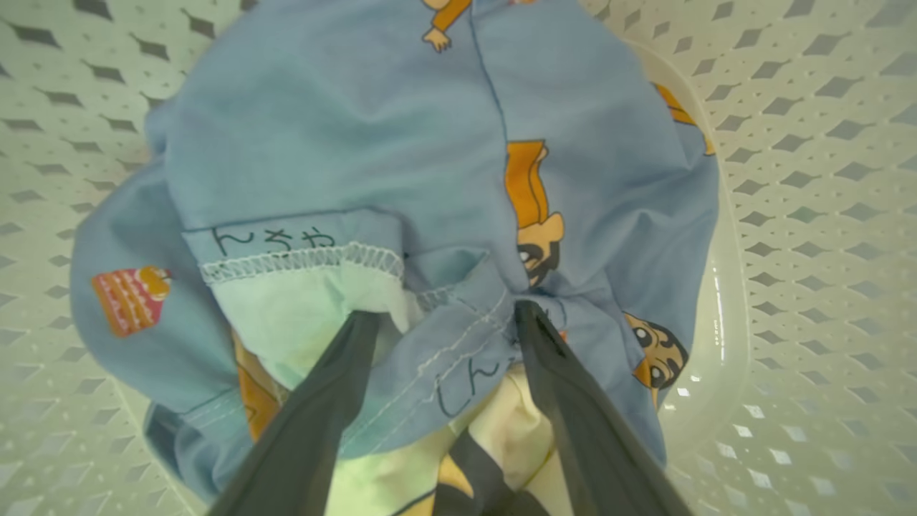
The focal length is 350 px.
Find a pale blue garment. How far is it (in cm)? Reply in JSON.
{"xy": [332, 131], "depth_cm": 8.3}
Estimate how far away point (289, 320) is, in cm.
9.3
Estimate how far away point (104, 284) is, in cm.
9.3
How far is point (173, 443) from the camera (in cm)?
11.3
